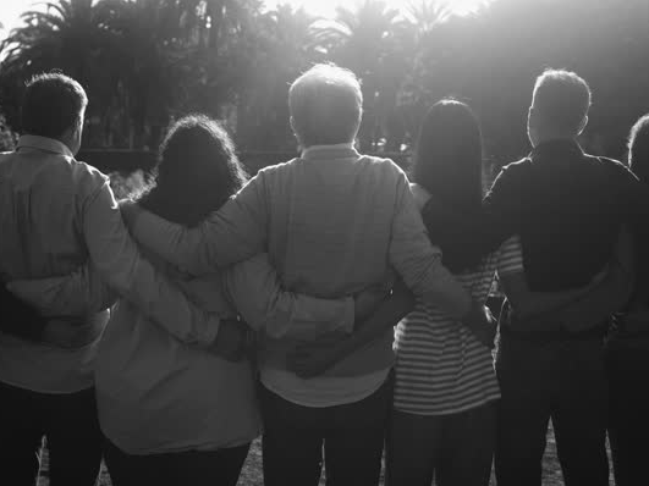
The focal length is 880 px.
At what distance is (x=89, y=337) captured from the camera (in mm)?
3005

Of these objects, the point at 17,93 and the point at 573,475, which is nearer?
the point at 573,475

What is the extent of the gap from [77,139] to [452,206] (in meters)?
1.31

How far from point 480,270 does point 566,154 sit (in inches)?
20.4

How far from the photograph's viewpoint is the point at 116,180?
13.5 meters

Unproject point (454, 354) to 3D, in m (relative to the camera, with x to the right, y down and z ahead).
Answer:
(0.45, 0.39, 3.04)

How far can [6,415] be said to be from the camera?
2903mm

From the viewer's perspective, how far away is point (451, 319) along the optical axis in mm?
3044

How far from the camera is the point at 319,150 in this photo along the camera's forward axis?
9.42ft

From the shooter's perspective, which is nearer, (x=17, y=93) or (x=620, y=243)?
(x=620, y=243)

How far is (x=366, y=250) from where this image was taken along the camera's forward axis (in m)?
2.84

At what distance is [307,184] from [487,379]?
0.95 m

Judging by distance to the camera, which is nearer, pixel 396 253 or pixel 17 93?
pixel 396 253

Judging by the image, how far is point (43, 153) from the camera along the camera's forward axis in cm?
288

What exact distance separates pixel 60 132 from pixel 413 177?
1237 mm

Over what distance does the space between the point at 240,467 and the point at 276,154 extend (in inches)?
1008

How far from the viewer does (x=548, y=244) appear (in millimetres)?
3112

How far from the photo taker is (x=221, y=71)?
140ft

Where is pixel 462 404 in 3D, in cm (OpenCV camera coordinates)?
(47, 55, 301)

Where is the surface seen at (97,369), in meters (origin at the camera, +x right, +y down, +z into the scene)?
(-0.74, 0.41, 2.86)

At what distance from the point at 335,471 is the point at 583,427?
941 mm
